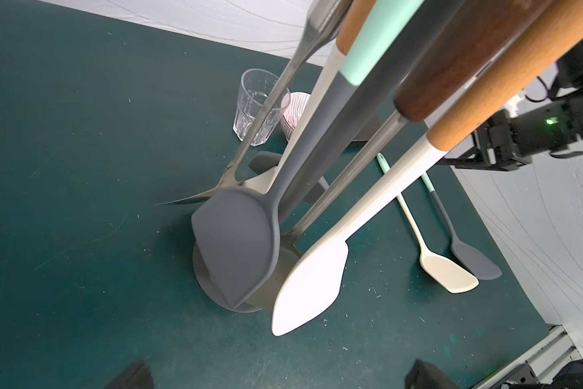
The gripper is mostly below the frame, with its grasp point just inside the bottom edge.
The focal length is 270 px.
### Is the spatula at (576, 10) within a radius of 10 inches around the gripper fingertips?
yes

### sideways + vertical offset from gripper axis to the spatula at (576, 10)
right by 3.6 inches; up by 4.2 inches

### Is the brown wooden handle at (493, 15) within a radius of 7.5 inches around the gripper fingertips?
yes

